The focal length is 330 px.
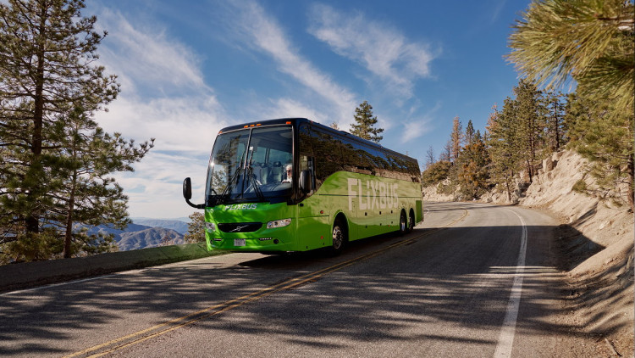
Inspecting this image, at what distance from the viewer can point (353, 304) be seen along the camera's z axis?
491 centimetres

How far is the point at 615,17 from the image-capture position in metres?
2.49

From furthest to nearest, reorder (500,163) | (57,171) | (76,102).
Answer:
(500,163) > (76,102) > (57,171)

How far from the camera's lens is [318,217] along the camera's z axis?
350 inches

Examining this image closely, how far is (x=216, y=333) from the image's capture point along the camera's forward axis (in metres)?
3.84

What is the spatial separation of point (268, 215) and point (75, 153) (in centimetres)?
880

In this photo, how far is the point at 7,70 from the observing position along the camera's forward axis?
36.9 ft

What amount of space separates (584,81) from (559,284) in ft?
15.2

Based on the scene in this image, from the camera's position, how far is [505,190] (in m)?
56.3

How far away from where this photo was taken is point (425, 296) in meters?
5.31

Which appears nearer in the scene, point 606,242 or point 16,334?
point 16,334

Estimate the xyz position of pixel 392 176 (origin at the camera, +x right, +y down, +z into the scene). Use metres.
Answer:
(3.29, -0.13, 14.37)

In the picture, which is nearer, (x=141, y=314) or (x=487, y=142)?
(x=141, y=314)

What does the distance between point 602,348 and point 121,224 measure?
14765mm

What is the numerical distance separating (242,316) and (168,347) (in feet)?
3.52

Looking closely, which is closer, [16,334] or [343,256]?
[16,334]

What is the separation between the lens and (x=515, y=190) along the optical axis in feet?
170

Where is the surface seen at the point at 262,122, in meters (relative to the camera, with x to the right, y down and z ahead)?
(-1.49, -1.51, 8.80)

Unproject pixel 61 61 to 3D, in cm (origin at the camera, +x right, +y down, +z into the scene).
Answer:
(-982, -450, 1256)

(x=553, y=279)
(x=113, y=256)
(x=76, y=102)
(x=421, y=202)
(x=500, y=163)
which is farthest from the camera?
(x=500, y=163)

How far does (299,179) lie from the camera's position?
26.3ft

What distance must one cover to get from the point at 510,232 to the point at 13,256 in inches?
755

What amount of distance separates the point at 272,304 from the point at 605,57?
4.77 metres
